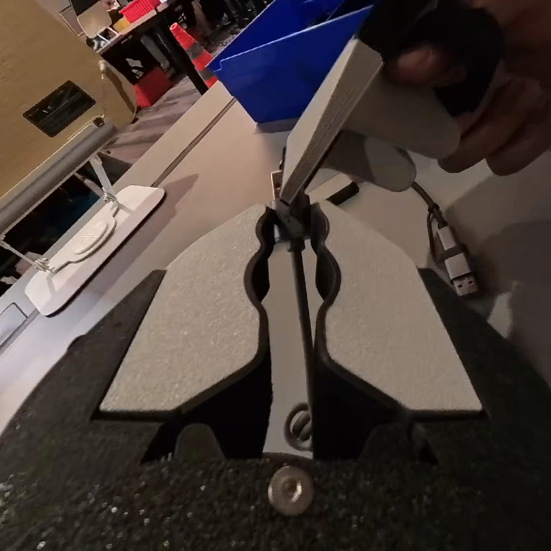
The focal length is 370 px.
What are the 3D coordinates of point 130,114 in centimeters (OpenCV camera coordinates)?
(-18.4, -21.1, 46.3)

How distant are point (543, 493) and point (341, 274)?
0.054 meters

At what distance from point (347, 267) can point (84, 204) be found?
96.26 inches

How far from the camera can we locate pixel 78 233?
1.999ft

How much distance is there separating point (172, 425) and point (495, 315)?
0.620ft

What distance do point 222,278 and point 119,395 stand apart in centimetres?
3.4

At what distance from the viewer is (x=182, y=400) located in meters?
0.068

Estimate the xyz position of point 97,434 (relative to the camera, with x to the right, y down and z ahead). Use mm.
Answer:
(-28, 25, 65)

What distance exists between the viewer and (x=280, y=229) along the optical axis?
137 mm

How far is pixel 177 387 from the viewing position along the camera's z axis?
0.070 m

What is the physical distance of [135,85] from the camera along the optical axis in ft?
13.242

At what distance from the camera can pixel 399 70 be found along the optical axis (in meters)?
0.135

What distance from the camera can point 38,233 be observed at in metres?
1.718

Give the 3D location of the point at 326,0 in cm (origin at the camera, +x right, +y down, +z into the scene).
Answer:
(7.7, -41.3, 50.0)

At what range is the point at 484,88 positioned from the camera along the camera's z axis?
140 mm

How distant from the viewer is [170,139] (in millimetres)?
698
